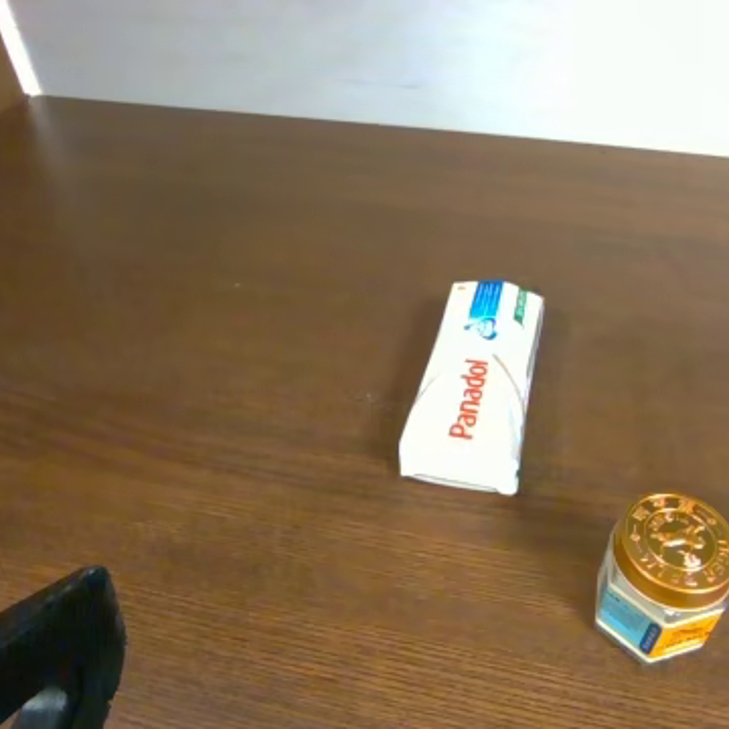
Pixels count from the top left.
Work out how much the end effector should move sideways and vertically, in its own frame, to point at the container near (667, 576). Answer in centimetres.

right 7.1 and down 7.8

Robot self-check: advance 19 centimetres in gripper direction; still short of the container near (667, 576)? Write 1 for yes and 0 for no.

0

